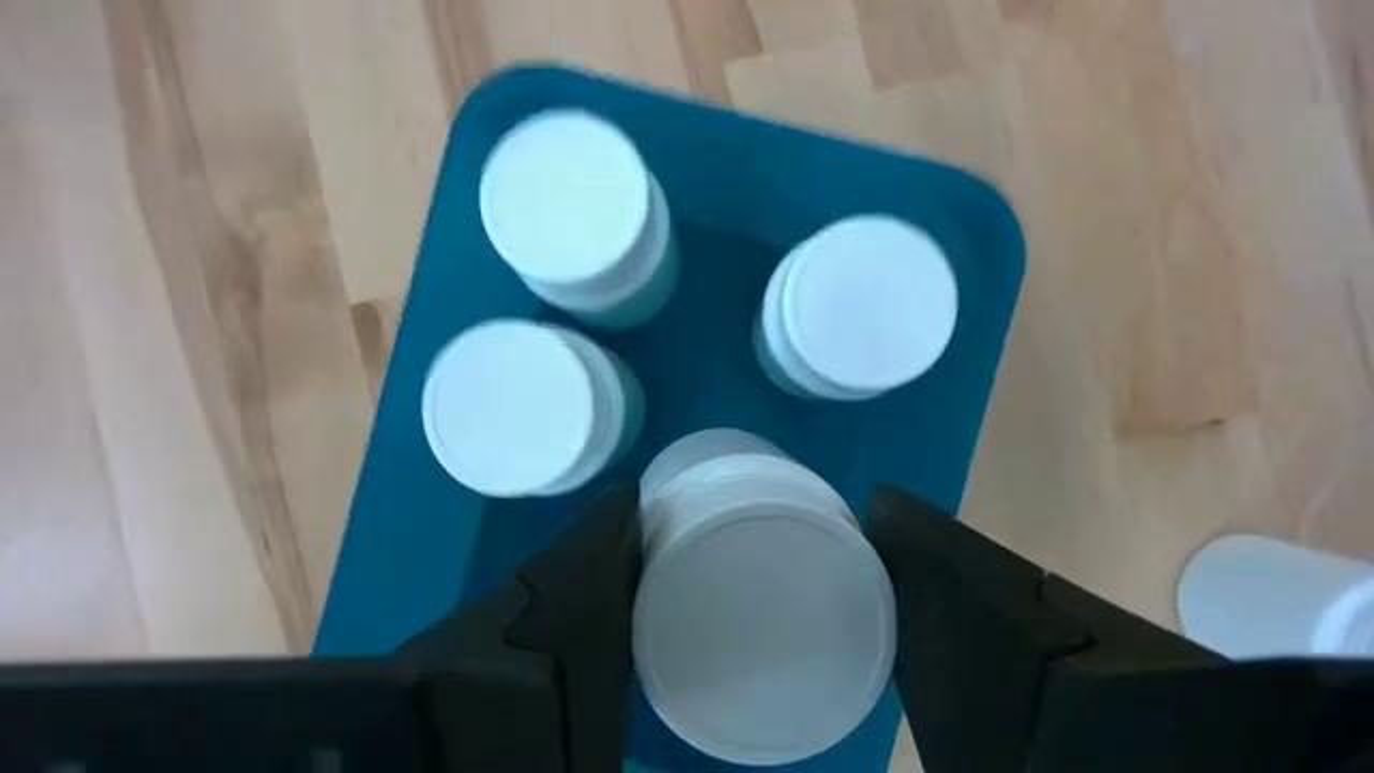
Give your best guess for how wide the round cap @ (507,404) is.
3.4 cm, roughly.
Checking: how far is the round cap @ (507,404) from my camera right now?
About 14.0 cm.
